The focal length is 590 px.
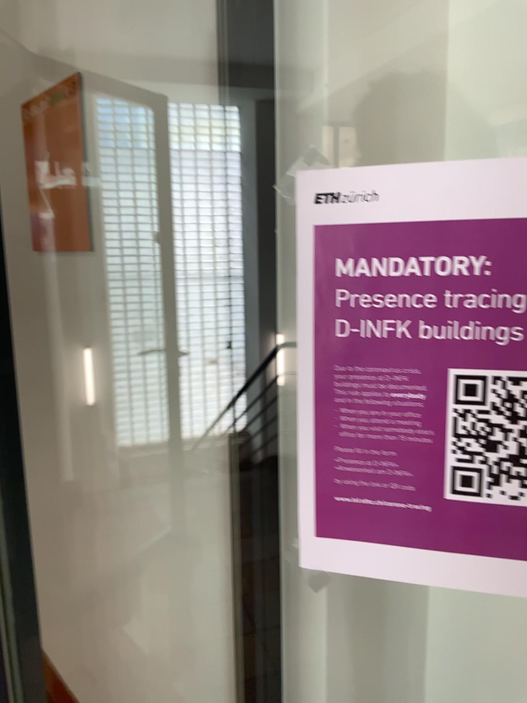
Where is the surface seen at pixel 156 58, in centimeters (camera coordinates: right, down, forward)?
(-20, -55, 113)

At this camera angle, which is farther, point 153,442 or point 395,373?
point 153,442

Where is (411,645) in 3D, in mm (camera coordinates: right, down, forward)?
(273, 550, 1075)

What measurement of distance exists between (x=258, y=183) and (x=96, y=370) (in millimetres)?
874

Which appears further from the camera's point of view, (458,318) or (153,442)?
(153,442)

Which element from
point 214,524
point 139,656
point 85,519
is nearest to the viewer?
point 214,524

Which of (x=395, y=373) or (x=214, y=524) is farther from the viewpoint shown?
(x=214, y=524)

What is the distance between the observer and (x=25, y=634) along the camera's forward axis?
1.97 ft

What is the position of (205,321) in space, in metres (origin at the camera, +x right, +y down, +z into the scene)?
(-0.11, -0.04, 1.10)

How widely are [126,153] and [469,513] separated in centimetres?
112

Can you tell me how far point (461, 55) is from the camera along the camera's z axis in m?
0.93

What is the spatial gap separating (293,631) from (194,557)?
343mm

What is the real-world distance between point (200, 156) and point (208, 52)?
0.17m

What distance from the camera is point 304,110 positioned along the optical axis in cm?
82

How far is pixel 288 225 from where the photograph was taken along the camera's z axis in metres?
0.88

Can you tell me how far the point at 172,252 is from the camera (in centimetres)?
116

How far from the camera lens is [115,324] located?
143 cm

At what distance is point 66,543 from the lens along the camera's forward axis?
1966mm

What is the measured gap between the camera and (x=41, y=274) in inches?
71.4

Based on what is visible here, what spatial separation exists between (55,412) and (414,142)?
136 cm

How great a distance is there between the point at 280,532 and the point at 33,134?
51.4 inches

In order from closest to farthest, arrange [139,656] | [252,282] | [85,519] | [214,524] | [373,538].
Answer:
[373,538] < [252,282] < [214,524] < [139,656] < [85,519]

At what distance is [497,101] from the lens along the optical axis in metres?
0.89
